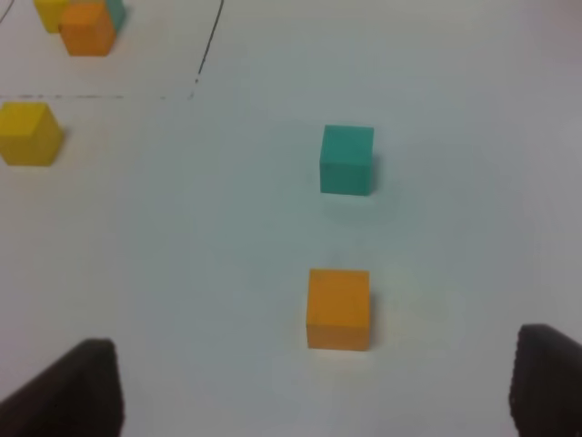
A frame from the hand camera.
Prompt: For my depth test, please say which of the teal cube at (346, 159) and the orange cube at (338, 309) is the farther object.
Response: the teal cube

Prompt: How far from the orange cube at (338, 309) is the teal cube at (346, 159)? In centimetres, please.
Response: 12.9 cm

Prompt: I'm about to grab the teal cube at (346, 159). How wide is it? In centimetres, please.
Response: 4.1 cm

